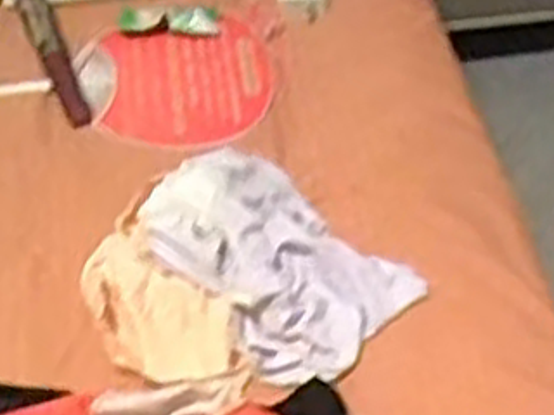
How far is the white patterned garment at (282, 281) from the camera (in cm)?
94.8
